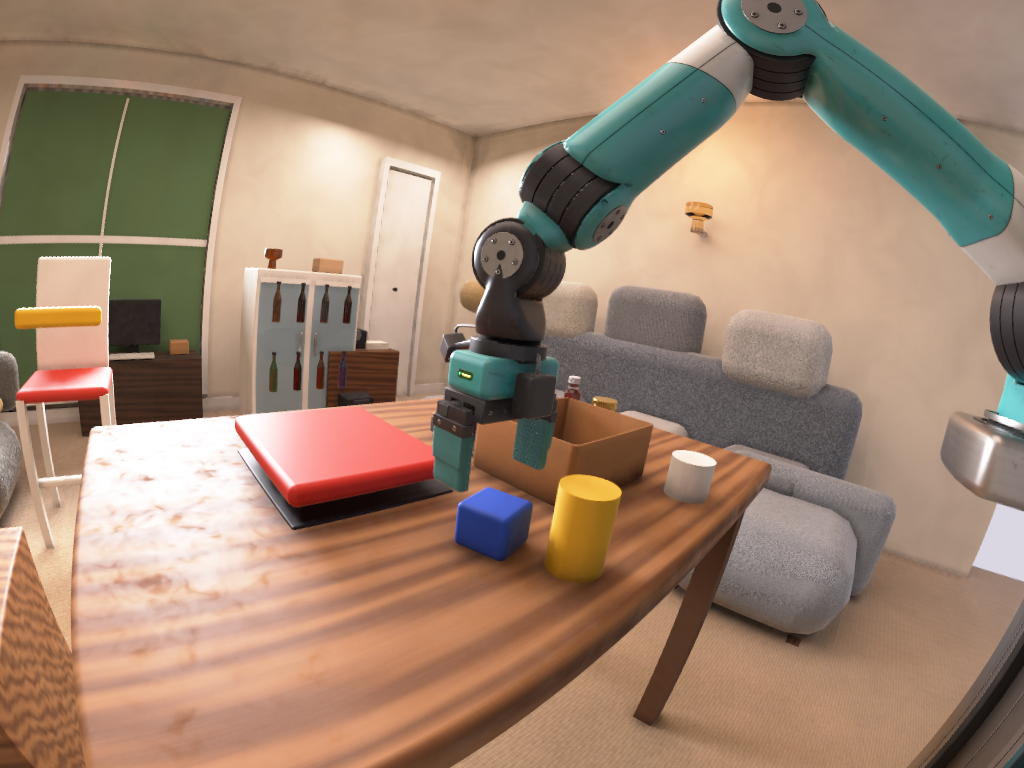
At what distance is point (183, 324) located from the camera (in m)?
2.634

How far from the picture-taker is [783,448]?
2.010m

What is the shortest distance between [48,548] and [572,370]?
298.2 centimetres

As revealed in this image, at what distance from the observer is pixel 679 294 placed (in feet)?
8.152

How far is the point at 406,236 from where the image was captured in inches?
151.27

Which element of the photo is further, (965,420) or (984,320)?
(984,320)

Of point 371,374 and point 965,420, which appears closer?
point 965,420

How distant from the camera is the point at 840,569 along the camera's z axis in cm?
120.7

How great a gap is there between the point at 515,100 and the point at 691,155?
4.773ft

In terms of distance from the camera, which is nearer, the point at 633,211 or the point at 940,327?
the point at 940,327

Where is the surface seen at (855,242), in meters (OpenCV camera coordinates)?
(2.009, -0.828, 2.040)

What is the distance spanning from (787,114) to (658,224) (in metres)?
1.227

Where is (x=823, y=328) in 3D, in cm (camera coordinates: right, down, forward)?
(153.1, -27.3, 186.2)

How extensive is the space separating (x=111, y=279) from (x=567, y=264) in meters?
3.411

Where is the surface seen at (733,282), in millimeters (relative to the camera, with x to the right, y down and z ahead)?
(1410, -646, 2613)

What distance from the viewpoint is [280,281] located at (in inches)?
92.91

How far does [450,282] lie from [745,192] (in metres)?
2.854

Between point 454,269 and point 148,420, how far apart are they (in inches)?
121.30

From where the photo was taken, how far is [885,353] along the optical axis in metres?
1.975

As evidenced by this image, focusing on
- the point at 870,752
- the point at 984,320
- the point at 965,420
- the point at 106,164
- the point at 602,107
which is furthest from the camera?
the point at 602,107

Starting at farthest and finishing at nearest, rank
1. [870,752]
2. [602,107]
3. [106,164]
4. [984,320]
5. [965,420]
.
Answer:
[602,107] → [106,164] → [984,320] → [870,752] → [965,420]

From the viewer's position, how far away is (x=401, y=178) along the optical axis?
11.949ft

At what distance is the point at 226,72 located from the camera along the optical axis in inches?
91.35
